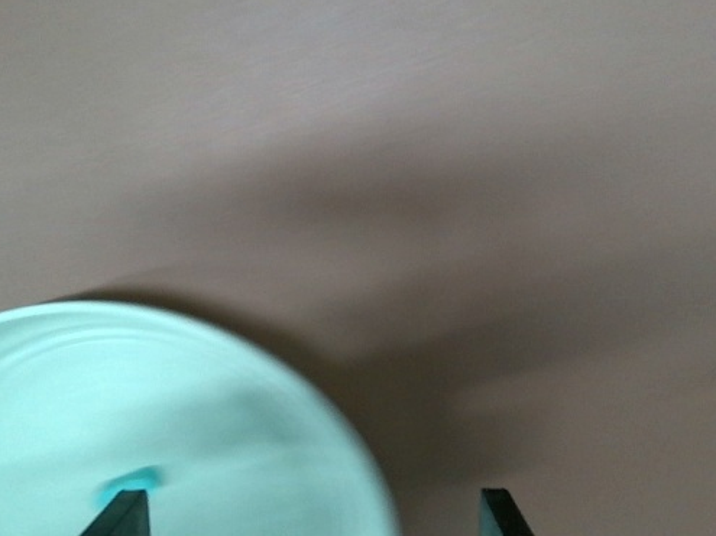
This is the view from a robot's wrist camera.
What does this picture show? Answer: It shows part of a round, pale mint-coloured dish on a plain brownish-grey surface, with two dark gripper tips at the bottom edge.
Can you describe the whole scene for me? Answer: A pale mint, plate-like dish fills the lower left, with a small bright teal object on it next to a dark gripper tip. Another dark gripper tip pokes in along the bottom edge further right. The rest is a plain brownish-grey surface with soft, blurry shadows across it.
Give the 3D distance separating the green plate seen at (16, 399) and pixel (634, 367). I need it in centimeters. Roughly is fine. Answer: 22 centimetres
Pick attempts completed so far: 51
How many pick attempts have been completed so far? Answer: 51 pick attempts have been completed so far.
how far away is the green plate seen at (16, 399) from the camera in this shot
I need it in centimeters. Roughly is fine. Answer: 20 centimetres
